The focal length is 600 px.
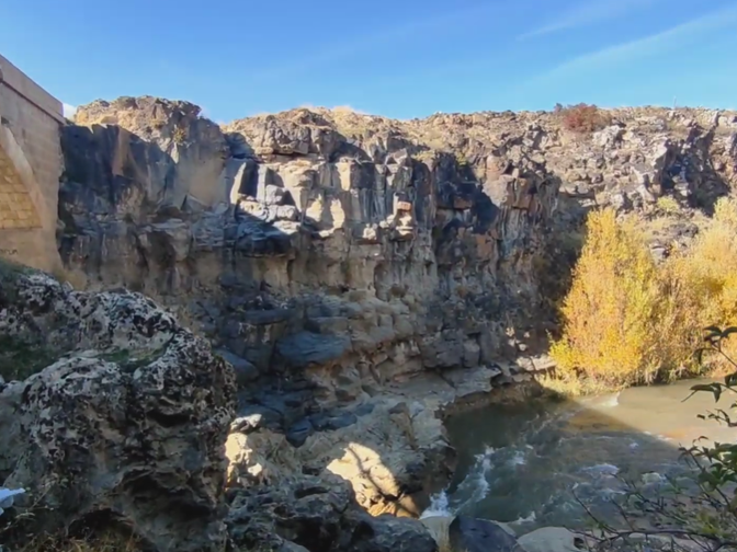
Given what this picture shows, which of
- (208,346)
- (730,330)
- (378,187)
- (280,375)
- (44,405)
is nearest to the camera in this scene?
(730,330)

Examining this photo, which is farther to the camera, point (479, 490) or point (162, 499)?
point (479, 490)

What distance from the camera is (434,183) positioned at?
66.6 feet

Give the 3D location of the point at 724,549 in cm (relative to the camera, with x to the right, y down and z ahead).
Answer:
(210, 162, 349)

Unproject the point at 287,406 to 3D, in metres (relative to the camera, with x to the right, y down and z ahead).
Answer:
(-1.81, 2.94, 13.39)

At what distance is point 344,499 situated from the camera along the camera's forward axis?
213 inches

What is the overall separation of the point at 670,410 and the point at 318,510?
44.8 ft

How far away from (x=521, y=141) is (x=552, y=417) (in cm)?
1673

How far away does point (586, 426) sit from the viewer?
15.1 meters

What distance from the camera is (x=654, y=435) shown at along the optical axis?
1409 cm

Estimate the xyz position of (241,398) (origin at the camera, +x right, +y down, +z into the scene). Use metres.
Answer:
(-2.78, 2.68, 13.10)

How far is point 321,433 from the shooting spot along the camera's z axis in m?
12.4

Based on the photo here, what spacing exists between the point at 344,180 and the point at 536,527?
430 inches

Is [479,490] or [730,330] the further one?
[479,490]

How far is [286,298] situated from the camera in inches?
618

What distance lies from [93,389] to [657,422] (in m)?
15.0

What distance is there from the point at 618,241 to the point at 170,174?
14.7 metres

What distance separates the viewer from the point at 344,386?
14.8 metres

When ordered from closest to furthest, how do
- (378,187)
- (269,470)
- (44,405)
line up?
1. (44,405)
2. (269,470)
3. (378,187)

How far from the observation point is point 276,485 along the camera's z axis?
19.8 ft

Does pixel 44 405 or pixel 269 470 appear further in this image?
pixel 269 470

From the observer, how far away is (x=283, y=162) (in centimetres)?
1727

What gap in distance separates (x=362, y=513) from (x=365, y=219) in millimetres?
12332
